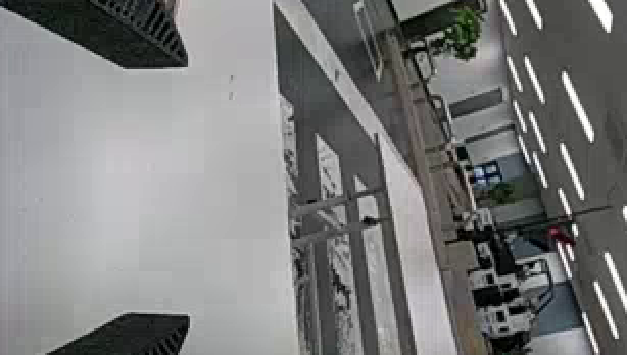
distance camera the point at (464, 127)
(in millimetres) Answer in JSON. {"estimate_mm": 8962}
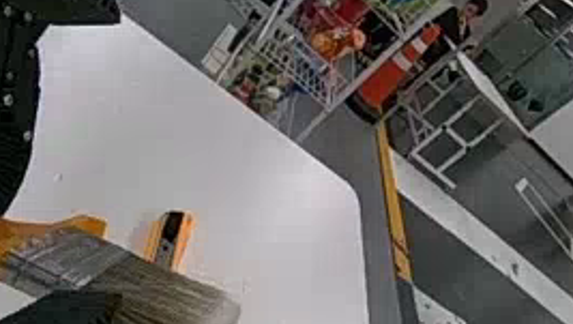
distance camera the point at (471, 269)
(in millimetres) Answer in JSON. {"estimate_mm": 2873}
